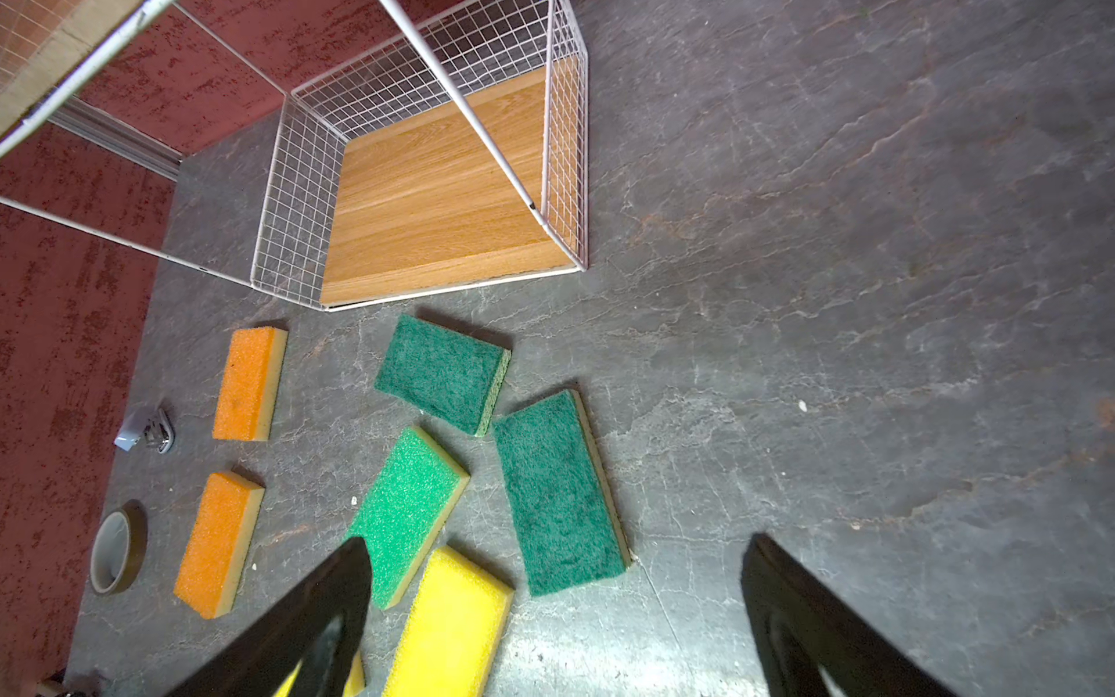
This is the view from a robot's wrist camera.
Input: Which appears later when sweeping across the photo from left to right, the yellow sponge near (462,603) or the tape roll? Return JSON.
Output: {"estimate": "the yellow sponge"}
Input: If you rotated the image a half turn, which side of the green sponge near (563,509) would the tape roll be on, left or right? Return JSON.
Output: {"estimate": "right"}
